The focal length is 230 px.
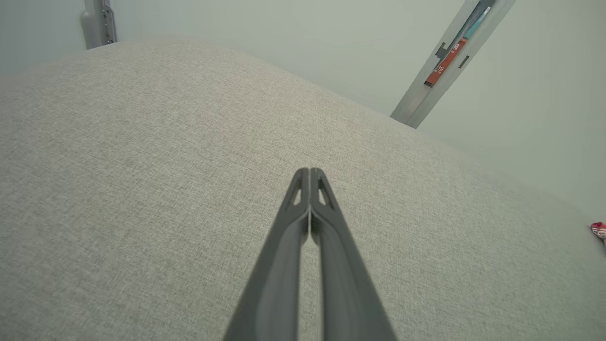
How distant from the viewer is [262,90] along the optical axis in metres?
0.333

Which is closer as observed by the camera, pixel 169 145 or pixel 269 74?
pixel 169 145

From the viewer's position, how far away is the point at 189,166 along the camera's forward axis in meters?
0.199

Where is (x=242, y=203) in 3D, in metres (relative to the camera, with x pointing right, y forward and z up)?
(-0.051, 0.191, -0.036)

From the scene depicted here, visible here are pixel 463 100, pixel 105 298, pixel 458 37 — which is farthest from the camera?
pixel 463 100

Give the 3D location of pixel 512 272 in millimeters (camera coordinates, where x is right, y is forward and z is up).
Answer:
(220, 232, -118)

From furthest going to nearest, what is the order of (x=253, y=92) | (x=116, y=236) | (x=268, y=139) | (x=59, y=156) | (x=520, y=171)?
(x=520, y=171), (x=253, y=92), (x=268, y=139), (x=59, y=156), (x=116, y=236)

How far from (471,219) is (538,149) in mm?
703

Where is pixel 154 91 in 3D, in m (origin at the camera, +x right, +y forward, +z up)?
(-0.170, 0.256, 0.078)

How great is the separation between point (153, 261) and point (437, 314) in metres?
0.214

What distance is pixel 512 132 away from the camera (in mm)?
690

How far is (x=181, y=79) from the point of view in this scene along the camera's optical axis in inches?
11.39

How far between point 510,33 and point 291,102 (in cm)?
61.3

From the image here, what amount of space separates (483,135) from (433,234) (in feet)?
2.182

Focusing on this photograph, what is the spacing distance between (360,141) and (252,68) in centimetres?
22.0

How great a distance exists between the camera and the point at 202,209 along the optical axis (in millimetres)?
177

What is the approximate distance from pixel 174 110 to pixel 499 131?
34.22 inches

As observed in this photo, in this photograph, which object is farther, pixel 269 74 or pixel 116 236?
pixel 269 74

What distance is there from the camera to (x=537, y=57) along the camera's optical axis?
0.563 meters

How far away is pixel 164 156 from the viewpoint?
199mm

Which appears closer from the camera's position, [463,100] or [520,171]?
[463,100]

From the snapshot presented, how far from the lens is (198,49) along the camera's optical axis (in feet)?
1.231

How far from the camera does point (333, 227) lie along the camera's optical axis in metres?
0.073
